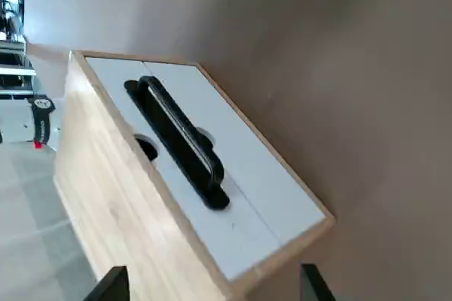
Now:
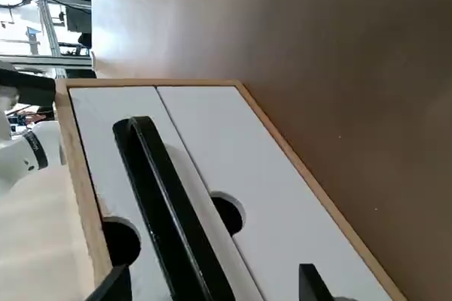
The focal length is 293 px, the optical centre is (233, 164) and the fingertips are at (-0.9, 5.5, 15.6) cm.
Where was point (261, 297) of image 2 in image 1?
[229, 177]
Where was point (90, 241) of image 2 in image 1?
[132, 145]
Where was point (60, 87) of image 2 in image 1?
[79, 56]
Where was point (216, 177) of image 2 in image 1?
[194, 119]
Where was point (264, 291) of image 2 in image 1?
[230, 174]
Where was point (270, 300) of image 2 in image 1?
[234, 178]
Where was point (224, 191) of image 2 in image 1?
[200, 127]
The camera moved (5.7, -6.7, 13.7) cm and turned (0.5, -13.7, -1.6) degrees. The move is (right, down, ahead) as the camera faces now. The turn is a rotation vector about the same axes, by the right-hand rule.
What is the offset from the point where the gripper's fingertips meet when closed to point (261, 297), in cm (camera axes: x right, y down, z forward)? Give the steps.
In image 1: (229, 177)
Lens distortion: small
Corrected for the turn = (229, 177) rotated by (-0.5, 13.7, 1.6) degrees = (300, 181)
Shift in y = 181 - 297 = -116 px
Pixels from centre = 181 - 164 = 17 px
Depth = (focal length · move down - pixels from centre · move ahead) / shift = (293 · (-6.7) - 17 · 13.7) / (-116) = (-1963.1 - 232.9) / (-116) = -2196 / (-116) = 18.9 cm
Right of the camera = (x - centre x) · depth / focal length = (261 - 233) · 18.9 / 293 = 1.8 cm
Down from the camera = (y - centre y) · depth / focal length = (297 - 164) · 18.9 / 293 = 8.6 cm
Offset = (right, down, depth) - fingertips = (1.8, 8.6, 18.9) - (-0.9, 5.5, 15.6) = (2.7, 3.1, 3.3) cm
Between the fingers? no
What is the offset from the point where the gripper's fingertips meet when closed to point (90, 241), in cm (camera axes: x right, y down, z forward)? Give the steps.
In image 1: (132, 145)
Lens distortion: small
Corrected for the turn = (132, 145) rotated by (-0.5, 13.7, 1.6) degrees = (206, 147)
Shift in x = 206 - 90 = 116 px
Pixels from centre = 206 - 233 = -27 px
Depth = (focal length · move right - pixels from centre · move ahead) / shift = (293 · 5.7 - (-27) · 13.7) / 116 = (1670.1 - (-369.9)) / 116 = 2040 / 116 = 17.6 cm
Right of the camera = (x - centre x) · depth / focal length = (90 - 233) · 17.6 / 293 = -8.6 cm
Down from the camera = (y - centre y) · depth / focal length = (241 - 164) · 17.6 / 293 = 4.6 cm
Offset = (right, down, depth) - fingertips = (-8.6, 4.6, 17.6) - (-0.9, 5.5, 15.6) = (-7.7, -0.9, 2.0) cm
Between the fingers? no
